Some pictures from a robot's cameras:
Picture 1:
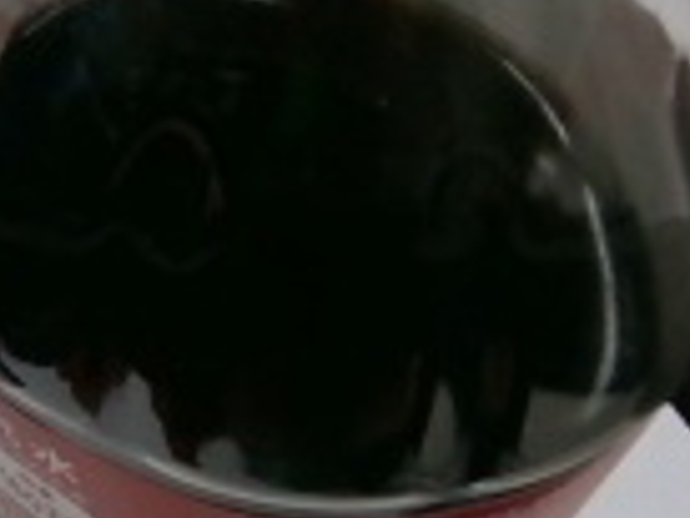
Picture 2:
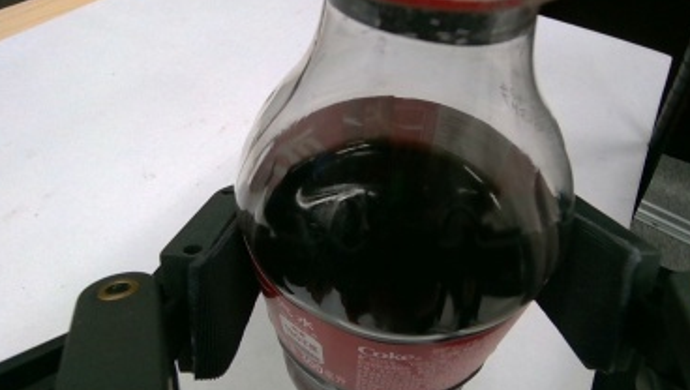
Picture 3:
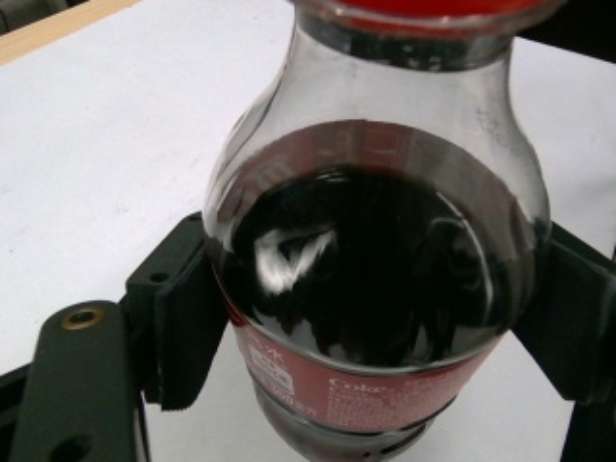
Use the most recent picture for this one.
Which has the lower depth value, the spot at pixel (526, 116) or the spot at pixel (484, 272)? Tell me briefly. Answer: That's the spot at pixel (484, 272).
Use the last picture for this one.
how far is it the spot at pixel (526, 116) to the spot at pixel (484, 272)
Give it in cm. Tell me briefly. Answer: Estimated: 31.9 cm.
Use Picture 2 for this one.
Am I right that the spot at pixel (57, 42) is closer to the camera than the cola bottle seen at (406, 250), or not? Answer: no
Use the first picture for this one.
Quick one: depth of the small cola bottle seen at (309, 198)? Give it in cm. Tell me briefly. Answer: Roughly 6.6 cm.
